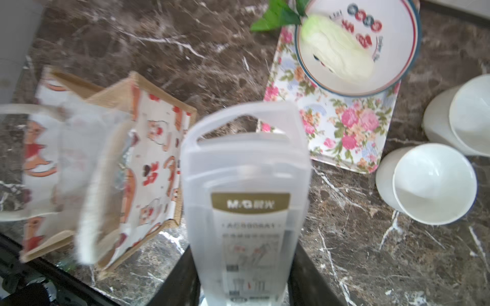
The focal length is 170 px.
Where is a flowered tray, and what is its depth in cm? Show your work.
Pixel: (346, 123)
Endpoints: (268, 82), (390, 118)
Apparent size = sqrt((390 - 268)**2 + (118 - 82)**2) = 127 px
True size ~ 21.6 cm
Distance = focal length * true size / apparent size = 170 * 21.6 / 127 = 28.9 cm
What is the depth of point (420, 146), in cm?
24.7
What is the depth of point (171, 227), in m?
0.330
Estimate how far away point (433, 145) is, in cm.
24.5
